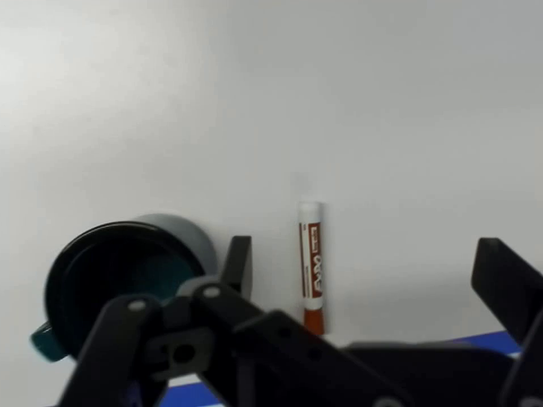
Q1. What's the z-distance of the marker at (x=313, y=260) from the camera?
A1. 349 millimeters.

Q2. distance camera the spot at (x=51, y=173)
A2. 344 millimeters.

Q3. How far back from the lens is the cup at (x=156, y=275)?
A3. 354 millimeters.

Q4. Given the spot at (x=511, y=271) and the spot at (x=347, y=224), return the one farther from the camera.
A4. The spot at (x=347, y=224).

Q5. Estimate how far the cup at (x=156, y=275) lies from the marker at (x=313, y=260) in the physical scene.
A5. 132 millimeters.

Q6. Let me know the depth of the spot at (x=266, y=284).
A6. 363 millimeters.

